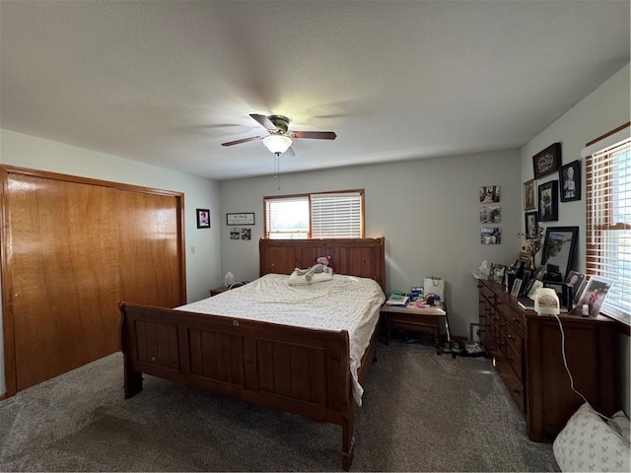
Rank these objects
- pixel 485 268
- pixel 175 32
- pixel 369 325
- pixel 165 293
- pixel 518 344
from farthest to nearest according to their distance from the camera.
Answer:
1. pixel 165 293
2. pixel 485 268
3. pixel 369 325
4. pixel 518 344
5. pixel 175 32

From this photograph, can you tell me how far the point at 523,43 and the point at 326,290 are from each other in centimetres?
277

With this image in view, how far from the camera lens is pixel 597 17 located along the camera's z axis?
1187 mm

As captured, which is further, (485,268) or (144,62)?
(485,268)

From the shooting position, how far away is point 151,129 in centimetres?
239

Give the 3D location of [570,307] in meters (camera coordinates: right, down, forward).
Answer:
(1.74, 0.49, 1.77)

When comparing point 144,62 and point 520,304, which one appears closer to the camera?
point 144,62

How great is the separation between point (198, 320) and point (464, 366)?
2710 mm

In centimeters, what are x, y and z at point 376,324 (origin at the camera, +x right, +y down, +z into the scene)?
(67, 98, 286)

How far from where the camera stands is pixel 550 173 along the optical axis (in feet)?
7.81

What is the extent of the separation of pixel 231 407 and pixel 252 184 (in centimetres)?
340

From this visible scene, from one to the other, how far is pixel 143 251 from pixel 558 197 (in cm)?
472

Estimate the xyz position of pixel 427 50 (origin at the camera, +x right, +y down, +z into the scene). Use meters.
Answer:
(0.60, -1.00, 1.39)

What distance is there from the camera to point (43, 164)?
2.59 metres

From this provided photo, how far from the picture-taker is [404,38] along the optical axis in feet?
4.27

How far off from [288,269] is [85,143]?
2.89m

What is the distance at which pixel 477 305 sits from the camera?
133 inches

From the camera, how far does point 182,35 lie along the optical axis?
127 cm

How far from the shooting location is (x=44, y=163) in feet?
8.54

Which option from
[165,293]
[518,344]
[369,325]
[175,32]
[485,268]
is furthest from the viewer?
[165,293]

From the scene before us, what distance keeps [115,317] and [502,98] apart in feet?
15.1

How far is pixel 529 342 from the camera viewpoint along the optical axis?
1754 millimetres

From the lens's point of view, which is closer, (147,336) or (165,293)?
(147,336)
